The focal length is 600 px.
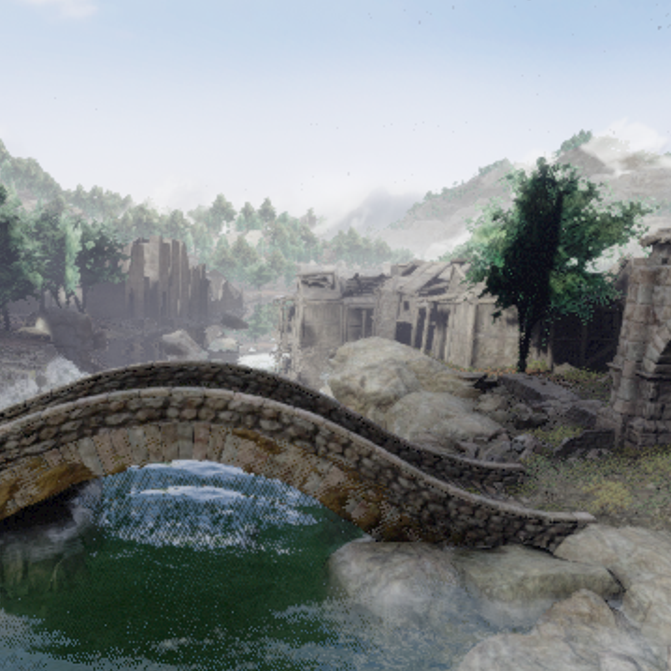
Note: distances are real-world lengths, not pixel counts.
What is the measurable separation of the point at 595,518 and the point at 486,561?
3.63m

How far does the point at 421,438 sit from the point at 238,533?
8713 millimetres

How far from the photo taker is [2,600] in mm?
12158

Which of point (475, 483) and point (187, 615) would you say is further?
point (475, 483)

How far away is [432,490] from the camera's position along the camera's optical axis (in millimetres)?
14554

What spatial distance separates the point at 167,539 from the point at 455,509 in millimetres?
8255

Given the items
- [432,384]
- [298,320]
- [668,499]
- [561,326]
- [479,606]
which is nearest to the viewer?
[479,606]

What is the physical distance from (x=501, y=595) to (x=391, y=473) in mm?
3571

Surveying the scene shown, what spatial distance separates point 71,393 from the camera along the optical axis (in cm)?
1642

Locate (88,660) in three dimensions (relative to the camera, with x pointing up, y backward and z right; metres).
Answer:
(-6.50, -11.27, -4.92)

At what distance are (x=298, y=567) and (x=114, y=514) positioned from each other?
632 cm

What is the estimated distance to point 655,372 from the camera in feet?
64.9

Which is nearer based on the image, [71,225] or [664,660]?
[664,660]

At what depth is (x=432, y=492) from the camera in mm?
14559

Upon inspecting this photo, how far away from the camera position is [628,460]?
761 inches

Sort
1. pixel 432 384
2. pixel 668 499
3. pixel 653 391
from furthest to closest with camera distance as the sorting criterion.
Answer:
pixel 432 384 > pixel 653 391 > pixel 668 499

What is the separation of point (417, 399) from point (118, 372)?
1721cm

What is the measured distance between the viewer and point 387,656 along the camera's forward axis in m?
11.8

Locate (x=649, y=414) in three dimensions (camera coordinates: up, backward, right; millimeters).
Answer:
(-2680, -20058, 10292)

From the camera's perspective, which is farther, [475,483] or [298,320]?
[298,320]

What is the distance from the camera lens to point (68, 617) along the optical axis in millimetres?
12497

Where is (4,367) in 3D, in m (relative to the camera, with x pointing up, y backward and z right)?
(-2.08, -35.83, -20.41)

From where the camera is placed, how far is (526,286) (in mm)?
37457
